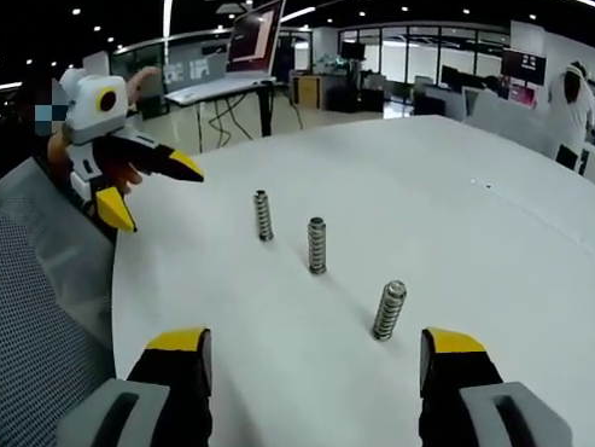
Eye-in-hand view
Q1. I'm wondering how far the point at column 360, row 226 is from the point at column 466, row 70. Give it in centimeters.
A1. 528.8 centimeters

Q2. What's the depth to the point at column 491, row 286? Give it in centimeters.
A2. 20.1 centimeters

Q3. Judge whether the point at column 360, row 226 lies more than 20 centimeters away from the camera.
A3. Yep

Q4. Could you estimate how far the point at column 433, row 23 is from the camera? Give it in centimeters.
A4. 348.3 centimeters

